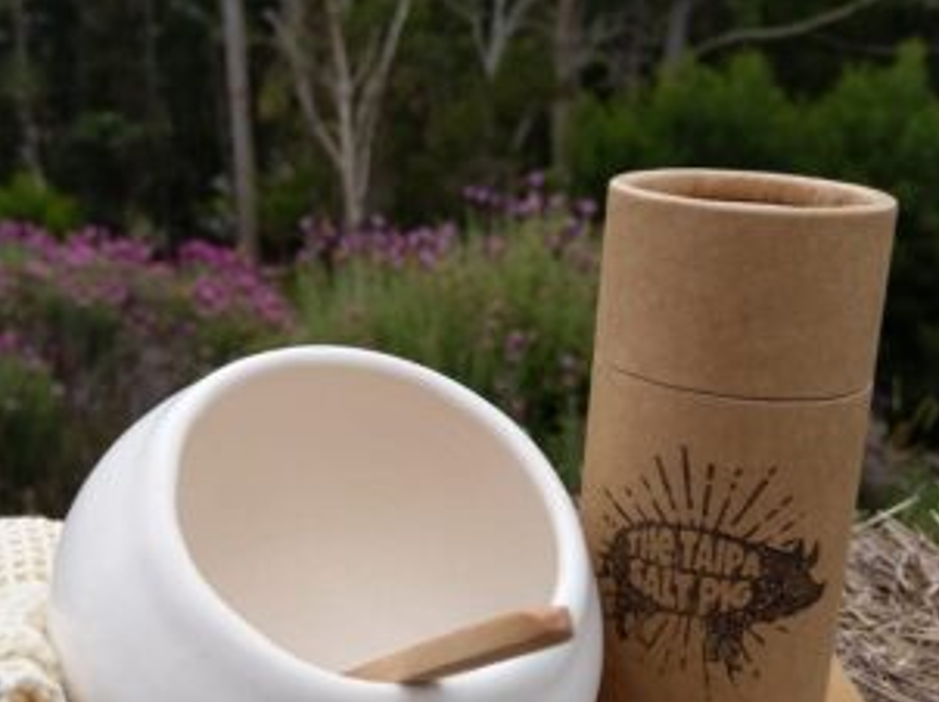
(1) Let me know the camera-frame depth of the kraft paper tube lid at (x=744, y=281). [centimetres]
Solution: 37.0 centimetres.
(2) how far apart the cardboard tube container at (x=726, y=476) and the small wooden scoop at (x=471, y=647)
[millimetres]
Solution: 92 millimetres.
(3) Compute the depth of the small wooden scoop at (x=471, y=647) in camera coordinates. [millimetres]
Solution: 324 millimetres.
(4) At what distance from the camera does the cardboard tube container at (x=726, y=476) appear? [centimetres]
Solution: 38.5 centimetres.
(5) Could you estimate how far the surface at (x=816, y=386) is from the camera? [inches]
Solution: 14.9 inches.
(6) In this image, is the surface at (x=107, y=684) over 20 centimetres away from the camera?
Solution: Yep.
